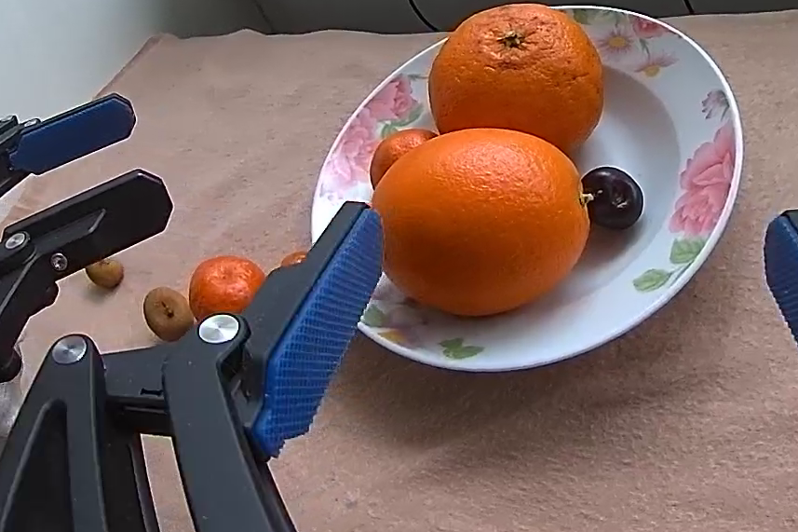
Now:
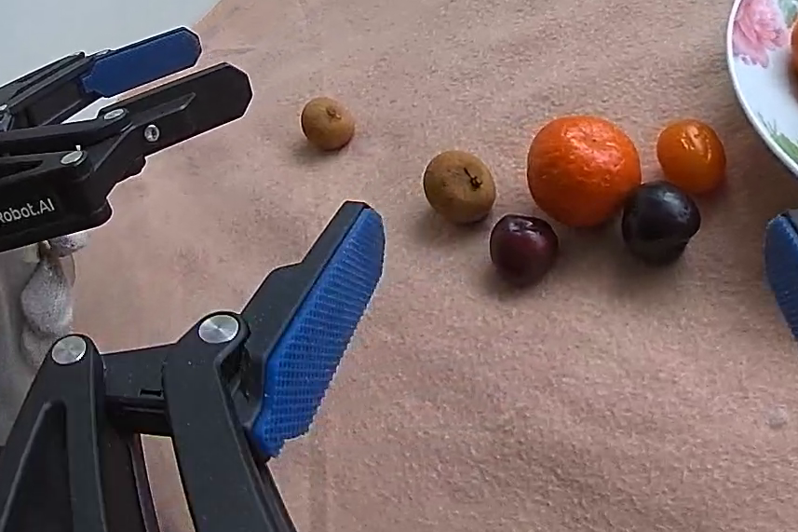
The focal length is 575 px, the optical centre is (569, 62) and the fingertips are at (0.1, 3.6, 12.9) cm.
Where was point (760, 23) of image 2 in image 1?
[356, 158]
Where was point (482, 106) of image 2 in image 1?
[193, 246]
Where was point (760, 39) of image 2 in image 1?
[354, 174]
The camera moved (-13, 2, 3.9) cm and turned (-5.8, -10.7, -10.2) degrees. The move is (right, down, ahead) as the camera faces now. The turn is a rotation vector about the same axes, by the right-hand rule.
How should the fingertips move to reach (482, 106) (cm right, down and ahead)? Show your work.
In image 1: (193, 246)
Lens distortion: too large to triangulate
Estimated depth ≈ 26.2 cm
Right of the camera = (x - centre x) · depth / focal length = (482 - 569) · 26.2 / 575 = -4.0 cm
Down from the camera = (y - centre y) · depth / focal length = (106 - 62) · 26.2 / 575 = 2.0 cm
From the fingertips = (right, down, depth) - fingertips = (-4.0, 2.0, 26.2) - (0.1, 3.6, 12.9) = (-4.1, -1.6, 13.3) cm
Between the fingers? no
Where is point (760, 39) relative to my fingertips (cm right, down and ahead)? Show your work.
In image 1: (354, 174)
Lens distortion: too large to triangulate
Estimated depth ≈ 21.8 cm
Right of the camera ≈ 7.5 cm
Down from the camera ≈ -0.9 cm
From the fingertips = (right, down, depth) - fingertips = (7.5, -0.9, 21.8) - (0.1, 3.6, 12.9) = (7.4, -4.5, 8.9) cm
Between the fingers? no
